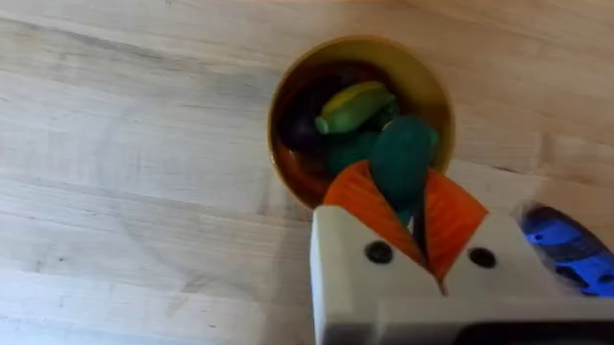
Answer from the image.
1. Taking 7.9 inches as the threshold, is the bucket located at <287, 157> beyond it from the camera? Reply YES or NO.
YES.
2. From the camera, how far is the spot at pixel <30, 209> in inches?
12.9
3. Distance from camera to the spot at pixel <53, 245>: does it exceed 7 inches? Reply YES or NO.
YES.
4. how far away is the spot at pixel <162, 308> from the camera in this shot
(in inches)
13.6
5. From this vantage point, how far off is the spot at pixel <209, 81> in inches?
13.5
6. Give me the depth of the spot at pixel <16, 199>. (in inches)
12.8
7. what is distance of the spot at pixel <208, 252> to the camera
(in inches)
13.7
